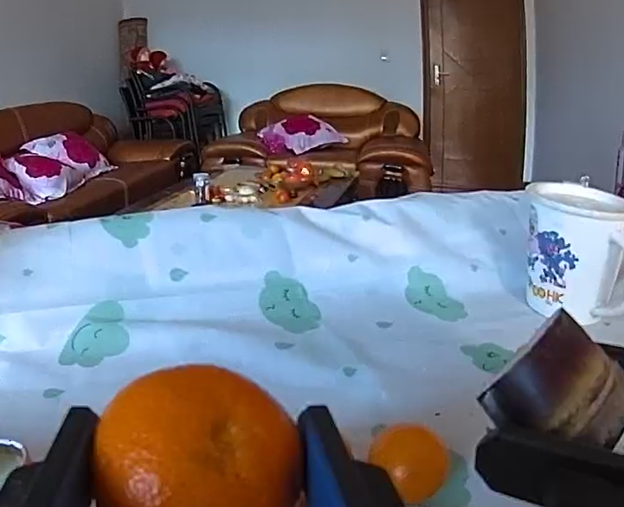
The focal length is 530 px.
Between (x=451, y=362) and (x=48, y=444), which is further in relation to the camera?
(x=451, y=362)

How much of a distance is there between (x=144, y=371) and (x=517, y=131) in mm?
4419

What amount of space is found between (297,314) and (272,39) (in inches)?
165.35

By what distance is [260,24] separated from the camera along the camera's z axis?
413.1 centimetres

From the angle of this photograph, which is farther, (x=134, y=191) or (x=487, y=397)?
(x=134, y=191)

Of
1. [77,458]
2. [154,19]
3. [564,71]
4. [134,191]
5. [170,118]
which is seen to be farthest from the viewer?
[154,19]

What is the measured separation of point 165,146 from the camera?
11.461 feet

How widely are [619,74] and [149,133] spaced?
11.019 feet

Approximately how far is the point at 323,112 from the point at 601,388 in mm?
3883

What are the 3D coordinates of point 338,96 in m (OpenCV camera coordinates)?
(0.232, -1.174, 3.875)

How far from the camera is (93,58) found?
3.847 metres

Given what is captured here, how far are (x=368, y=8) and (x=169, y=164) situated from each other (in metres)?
2.142

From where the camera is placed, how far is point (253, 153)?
3.397 m

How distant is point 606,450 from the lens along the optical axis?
9.9cm

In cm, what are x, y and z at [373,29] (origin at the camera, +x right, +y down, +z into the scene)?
(56.4, -180.6, 404.1)

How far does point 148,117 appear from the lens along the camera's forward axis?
3.892 metres

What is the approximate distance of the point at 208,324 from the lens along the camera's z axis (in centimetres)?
36.4

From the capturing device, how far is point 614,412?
0.360 ft

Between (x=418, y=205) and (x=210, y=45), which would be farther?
(x=210, y=45)

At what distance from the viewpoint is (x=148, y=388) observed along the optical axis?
0.324ft

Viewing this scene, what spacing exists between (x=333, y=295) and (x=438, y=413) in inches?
6.25

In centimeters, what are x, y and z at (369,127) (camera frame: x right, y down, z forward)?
(44.1, -90.6, 376.8)

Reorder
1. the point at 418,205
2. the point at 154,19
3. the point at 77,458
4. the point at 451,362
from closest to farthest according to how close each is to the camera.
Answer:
1. the point at 77,458
2. the point at 451,362
3. the point at 418,205
4. the point at 154,19
